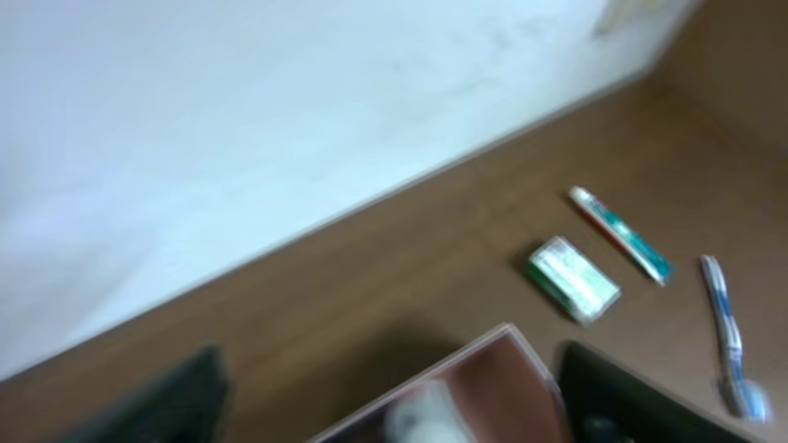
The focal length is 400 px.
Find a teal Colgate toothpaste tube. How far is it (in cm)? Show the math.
Position in the image: (608, 222)
Edges: (573, 188), (668, 277)
Apparent span = sqrt((668 - 573)^2 + (277 - 188)^2) = 130 px
True span: about 15.5 cm
Distance = focal length * true span / apparent span = 400 * 15.5 / 130 = 47.7 cm
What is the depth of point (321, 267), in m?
0.468
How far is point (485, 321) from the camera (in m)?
0.447
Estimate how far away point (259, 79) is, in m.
0.302
